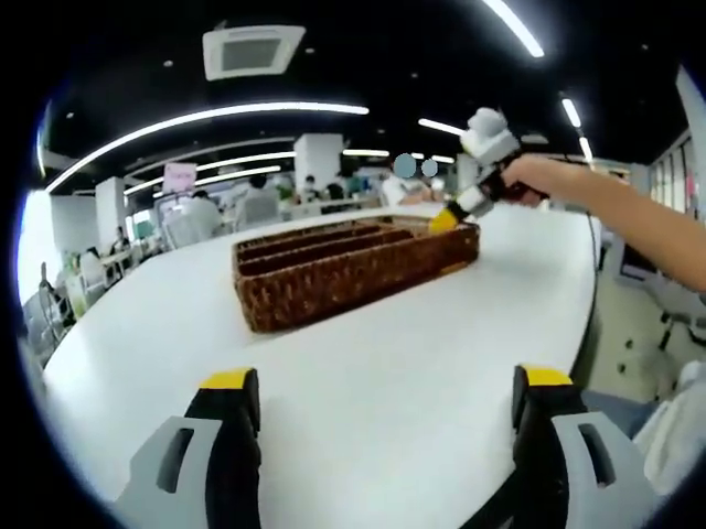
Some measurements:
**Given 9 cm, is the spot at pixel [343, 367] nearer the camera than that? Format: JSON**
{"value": false}

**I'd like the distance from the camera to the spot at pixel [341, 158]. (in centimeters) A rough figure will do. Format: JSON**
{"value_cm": 413}

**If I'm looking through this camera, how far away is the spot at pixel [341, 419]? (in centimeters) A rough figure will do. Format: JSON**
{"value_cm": 11}

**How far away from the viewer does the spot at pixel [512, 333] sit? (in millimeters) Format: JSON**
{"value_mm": 161}

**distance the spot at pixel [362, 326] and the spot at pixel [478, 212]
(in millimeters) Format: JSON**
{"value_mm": 216}

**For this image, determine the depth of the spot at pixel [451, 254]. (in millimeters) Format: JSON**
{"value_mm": 310}

